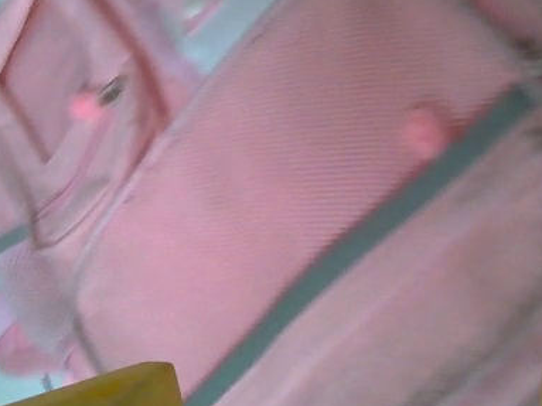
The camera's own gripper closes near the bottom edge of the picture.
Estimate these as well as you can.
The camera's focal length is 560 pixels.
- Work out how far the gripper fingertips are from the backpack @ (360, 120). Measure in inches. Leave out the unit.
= 5.1
